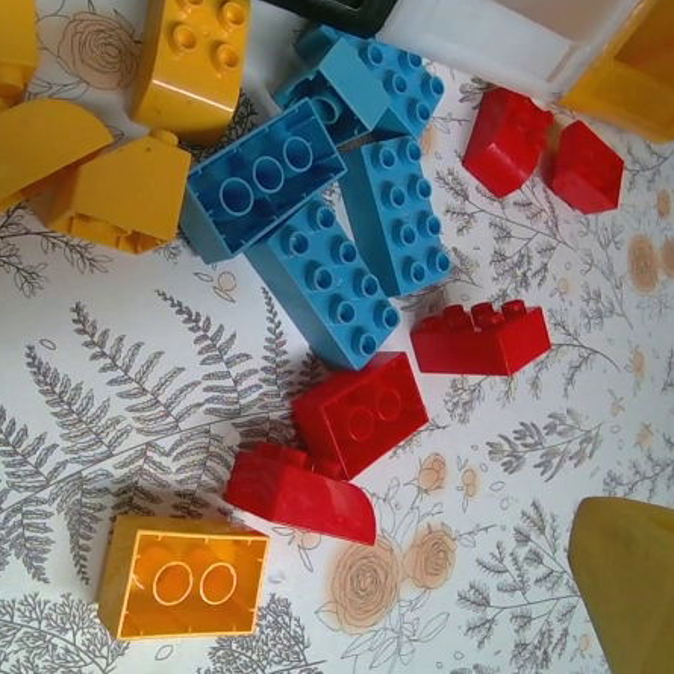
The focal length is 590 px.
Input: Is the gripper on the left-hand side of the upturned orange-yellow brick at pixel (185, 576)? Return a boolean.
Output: false
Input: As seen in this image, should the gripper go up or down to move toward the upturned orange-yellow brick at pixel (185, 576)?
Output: down
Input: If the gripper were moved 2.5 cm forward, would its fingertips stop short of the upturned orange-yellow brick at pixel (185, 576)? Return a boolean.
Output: true
